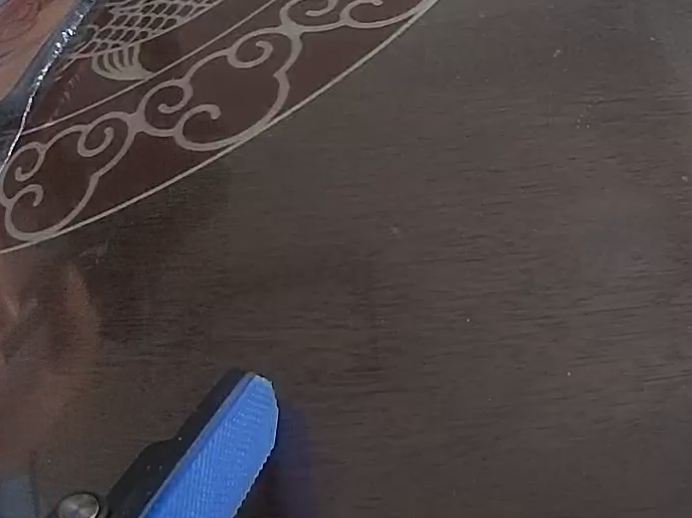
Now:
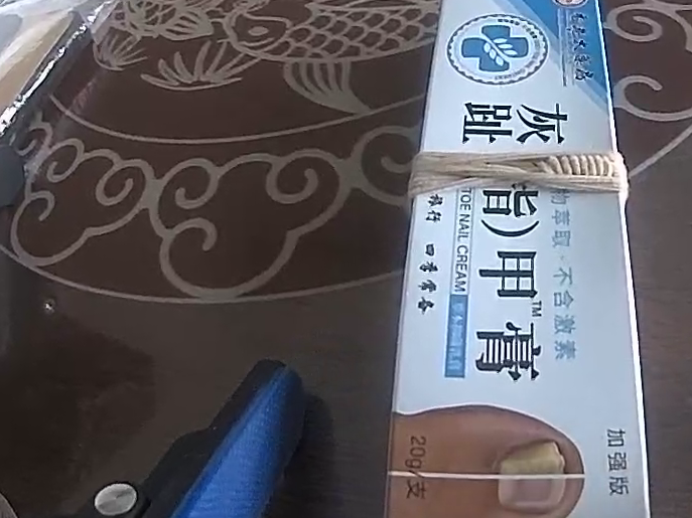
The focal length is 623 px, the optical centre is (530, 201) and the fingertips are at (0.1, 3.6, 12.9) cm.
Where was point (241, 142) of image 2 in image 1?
[60, 122]
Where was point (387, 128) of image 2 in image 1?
[164, 83]
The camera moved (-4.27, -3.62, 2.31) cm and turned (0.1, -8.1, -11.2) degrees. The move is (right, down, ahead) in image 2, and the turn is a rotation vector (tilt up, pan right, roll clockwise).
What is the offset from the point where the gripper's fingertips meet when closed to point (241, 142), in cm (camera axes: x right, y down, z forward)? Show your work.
Match in image 1: (60, 122)
Lens distortion: too large to triangulate
Depth by eye ~ 15.4 cm
Right of the camera ~ -7.8 cm
Down from the camera ~ -1.6 cm
Offset = (right, down, depth) - fingertips = (-7.8, -1.6, 15.4) - (0.1, 3.6, 12.9) = (-7.9, -5.2, 2.5) cm
Between the fingers? no
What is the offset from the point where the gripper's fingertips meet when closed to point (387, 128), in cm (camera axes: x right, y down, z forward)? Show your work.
Match in image 1: (164, 83)
Lens distortion: too large to triangulate
Depth by eye ~ 15.6 cm
Right of the camera = (x - centre x) * depth / focal length = (387 - 530) * 15.6 / 623 = -3.6 cm
Down from the camera = (y - centre y) * depth / focal length = (128 - 201) * 15.6 / 623 = -1.8 cm
Offset = (right, down, depth) - fingertips = (-3.6, -1.8, 15.6) - (0.1, 3.6, 12.9) = (-3.7, -5.4, 2.7) cm
Between the fingers? no
